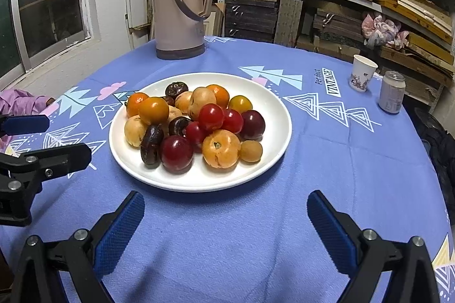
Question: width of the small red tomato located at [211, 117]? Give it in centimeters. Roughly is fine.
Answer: ~3cm

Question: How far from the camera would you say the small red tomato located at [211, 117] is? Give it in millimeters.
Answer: ~219mm

